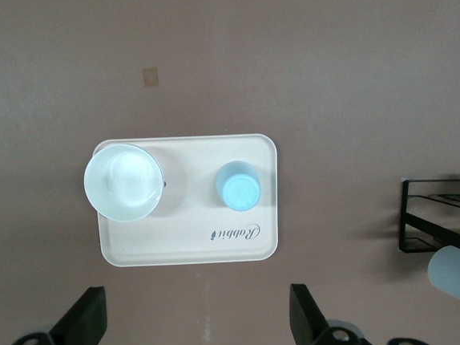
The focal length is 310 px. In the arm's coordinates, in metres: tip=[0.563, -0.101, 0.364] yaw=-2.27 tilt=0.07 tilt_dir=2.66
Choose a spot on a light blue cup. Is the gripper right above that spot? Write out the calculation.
Light blue cup: pixel (236, 181)
Spot straight below the gripper: (209, 175)
Gap right in the image ~ 0.038 m
Gap up in the image ~ 0.010 m
Image right, in the arm's axes = (cos(yaw), sin(yaw)) = (cos(-2.27), sin(-2.27)) = (-0.644, -0.765)
Image up, in the arm's axes = (-sin(yaw), cos(yaw)) = (0.765, -0.644)
Move = gap right * image right + gap up * image up = 0.038 * (-0.644, -0.765) + 0.010 * (0.765, -0.644) = (-0.017, -0.036) m
Goal = tip + move = (0.563, -0.101) + (-0.017, -0.036) = (0.546, -0.137) m
Distance to move = sqrt((-0.017)**2 + (-0.036)**2) = 0.040 m
Lined up (within 0.02 m)? 0.040 >= 0.02, so no
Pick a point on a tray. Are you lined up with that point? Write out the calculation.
Tray: pixel (192, 229)
Spot straight below the gripper: (209, 175)
Gap right in the image ~ -0.031 m
Gap up in the image ~ -0.093 m
Image right, in the arm's axes = (cos(yaw), sin(yaw)) = (cos(-2.27), sin(-2.27)) = (-0.644, -0.765)
Image up, in the arm's axes = (-sin(yaw), cos(yaw)) = (0.765, -0.644)
Move = gap right * image right + gap up * image up = -0.031 * (-0.644, -0.765) + (-0.093) * (0.765, -0.644) = (-0.051, 0.084) m
Goal = tip + move = (0.563, -0.101) + (-0.051, 0.084) = (0.512, -0.017) m
Distance to move = sqrt((-0.051)**2 + 0.084**2) = 0.098 m
Lined up (within 0.02 m)? 0.098 >= 0.02, so no
